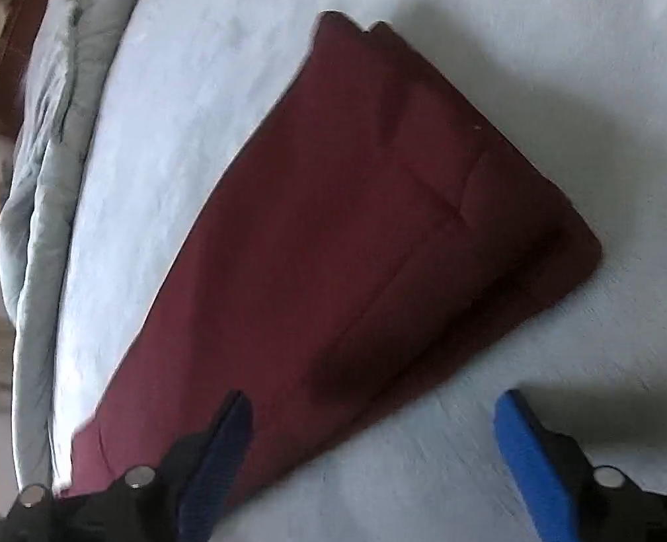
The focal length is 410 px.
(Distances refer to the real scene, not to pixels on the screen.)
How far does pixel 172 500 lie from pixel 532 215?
0.370 ft

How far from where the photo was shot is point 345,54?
17.1 centimetres

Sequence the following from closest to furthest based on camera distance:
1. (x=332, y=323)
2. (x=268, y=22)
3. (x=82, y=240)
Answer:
(x=332, y=323) < (x=268, y=22) < (x=82, y=240)

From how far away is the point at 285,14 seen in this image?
244mm

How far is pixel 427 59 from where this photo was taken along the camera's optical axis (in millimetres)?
145

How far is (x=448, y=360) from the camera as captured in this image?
12.0 centimetres

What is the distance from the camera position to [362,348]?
137mm

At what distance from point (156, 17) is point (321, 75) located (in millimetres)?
802

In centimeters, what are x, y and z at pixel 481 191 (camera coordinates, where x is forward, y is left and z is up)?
(11.3, -4.3, 2.4)

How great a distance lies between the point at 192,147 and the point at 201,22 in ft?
0.739

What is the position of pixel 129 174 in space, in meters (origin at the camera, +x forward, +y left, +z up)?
(0.465, 0.262, 0.125)

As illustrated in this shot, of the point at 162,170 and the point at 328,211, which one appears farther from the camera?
the point at 162,170

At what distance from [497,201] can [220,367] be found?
0.518 feet

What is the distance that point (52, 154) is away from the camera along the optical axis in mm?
878

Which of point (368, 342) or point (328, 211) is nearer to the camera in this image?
point (368, 342)

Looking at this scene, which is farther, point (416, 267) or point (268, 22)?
point (268, 22)

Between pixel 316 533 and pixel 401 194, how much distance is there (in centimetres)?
14.1

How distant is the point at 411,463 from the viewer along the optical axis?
124 mm

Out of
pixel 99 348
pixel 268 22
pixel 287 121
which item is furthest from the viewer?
pixel 99 348

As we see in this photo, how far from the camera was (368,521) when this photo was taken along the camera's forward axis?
131 mm

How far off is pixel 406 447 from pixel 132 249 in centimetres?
36.0

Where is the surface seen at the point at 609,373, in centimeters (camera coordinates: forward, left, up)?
(8.6, -7.1, -2.6)

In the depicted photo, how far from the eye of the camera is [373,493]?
0.132 metres
